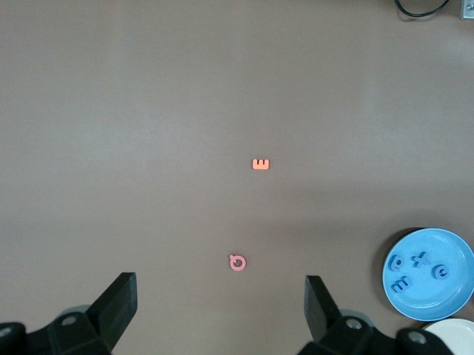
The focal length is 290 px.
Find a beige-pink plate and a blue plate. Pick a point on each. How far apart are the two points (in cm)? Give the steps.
Beige-pink plate: pixel (454, 336), depth ≈ 62.3 cm
Blue plate: pixel (446, 297), depth ≈ 61.6 cm
Offset across the image ≈ 8.9 cm
Depth offset = 62.3 − 61.6 = 0.7 cm
Distance = √(offset across the image² + depth offset²) = √(8.9² + 0.7²) = 8.9 cm
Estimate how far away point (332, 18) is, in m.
0.58
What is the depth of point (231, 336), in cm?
62.0
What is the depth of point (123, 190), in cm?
59.6
